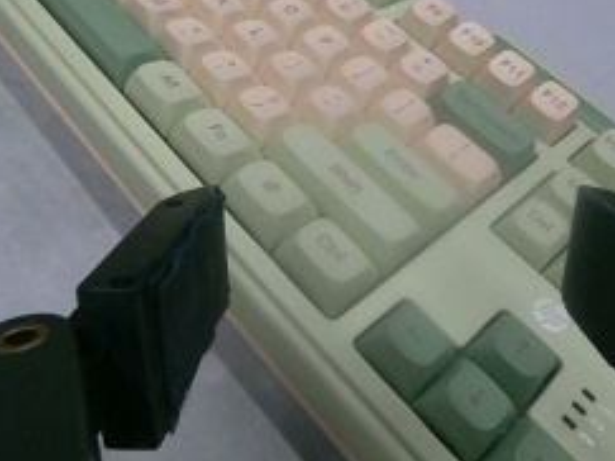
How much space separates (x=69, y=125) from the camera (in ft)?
0.583

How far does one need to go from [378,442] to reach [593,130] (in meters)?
0.139

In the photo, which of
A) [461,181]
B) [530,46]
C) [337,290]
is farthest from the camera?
[530,46]

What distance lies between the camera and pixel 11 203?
161 millimetres

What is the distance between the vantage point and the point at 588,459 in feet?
0.404

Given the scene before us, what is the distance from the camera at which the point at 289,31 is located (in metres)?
0.189

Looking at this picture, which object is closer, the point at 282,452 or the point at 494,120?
the point at 282,452

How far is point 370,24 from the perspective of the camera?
19.1 centimetres

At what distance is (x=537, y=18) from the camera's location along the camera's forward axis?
0.973 feet

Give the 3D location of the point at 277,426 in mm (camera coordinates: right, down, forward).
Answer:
(-7, 48, 138)

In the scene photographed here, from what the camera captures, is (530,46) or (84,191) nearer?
(84,191)

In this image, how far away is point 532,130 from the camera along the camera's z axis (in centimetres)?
18.2

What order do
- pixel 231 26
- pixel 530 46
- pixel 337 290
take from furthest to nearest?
pixel 530 46 > pixel 231 26 > pixel 337 290

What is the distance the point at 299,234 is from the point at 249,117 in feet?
0.139

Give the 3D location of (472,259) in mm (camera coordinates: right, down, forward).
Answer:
(46, 8, 150)

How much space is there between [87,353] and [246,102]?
0.105m

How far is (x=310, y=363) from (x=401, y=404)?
2.3 centimetres

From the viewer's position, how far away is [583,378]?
0.441ft

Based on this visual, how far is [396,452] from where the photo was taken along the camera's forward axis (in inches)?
4.68

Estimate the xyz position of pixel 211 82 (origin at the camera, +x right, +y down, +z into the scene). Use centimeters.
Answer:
(-2.9, -4.5, 16.6)

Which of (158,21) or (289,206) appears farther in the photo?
(158,21)

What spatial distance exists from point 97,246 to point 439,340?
96mm

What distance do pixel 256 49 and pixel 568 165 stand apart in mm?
110
